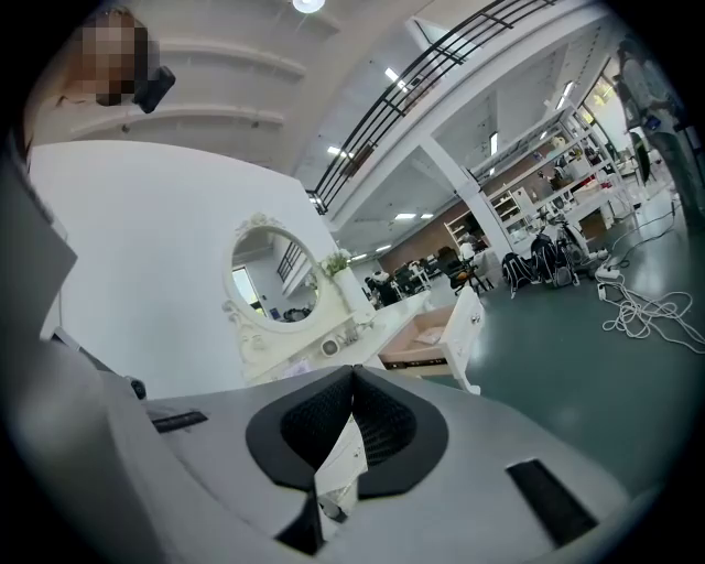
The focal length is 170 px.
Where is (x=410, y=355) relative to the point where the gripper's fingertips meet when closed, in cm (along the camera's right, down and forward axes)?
(17.0, 15.9, 33.4)

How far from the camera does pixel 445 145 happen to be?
85.57 inches

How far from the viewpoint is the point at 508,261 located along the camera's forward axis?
4.941ft

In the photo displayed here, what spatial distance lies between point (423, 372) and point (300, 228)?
39.41 inches

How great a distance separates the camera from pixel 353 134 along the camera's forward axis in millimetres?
2626

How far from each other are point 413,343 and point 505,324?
49.99 inches

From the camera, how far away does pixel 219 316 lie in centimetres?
56.8

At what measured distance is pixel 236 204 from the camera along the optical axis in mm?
804

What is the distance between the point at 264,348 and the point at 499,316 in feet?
6.550

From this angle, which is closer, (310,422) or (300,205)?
(310,422)

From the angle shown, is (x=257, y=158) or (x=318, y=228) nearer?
(x=318, y=228)

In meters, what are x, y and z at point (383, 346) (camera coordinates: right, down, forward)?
(0.097, 0.208, 0.505)

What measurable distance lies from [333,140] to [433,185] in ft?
9.581

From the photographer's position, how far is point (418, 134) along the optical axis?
184.9 centimetres

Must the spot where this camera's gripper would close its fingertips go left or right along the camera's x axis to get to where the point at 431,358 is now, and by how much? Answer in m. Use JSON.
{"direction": "right", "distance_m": 0.214}

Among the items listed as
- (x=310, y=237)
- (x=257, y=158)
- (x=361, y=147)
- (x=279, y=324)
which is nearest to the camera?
(x=279, y=324)

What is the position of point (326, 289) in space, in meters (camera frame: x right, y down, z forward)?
(-0.151, 0.045, 0.931)

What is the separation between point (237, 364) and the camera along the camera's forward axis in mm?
537

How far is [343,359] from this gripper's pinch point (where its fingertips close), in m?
0.453

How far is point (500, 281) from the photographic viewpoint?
2.053 m

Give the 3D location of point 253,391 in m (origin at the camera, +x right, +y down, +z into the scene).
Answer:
(-0.045, 0.050, 0.061)

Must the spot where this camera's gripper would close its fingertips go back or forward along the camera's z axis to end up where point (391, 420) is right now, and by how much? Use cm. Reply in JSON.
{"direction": "back", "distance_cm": 4.4}

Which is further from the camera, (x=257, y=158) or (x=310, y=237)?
(x=257, y=158)

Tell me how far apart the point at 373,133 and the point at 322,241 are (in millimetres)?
2884

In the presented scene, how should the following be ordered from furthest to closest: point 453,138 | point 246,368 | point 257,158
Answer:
point 257,158
point 453,138
point 246,368

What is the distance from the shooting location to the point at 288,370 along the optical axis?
0.424 meters

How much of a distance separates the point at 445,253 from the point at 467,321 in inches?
138.08
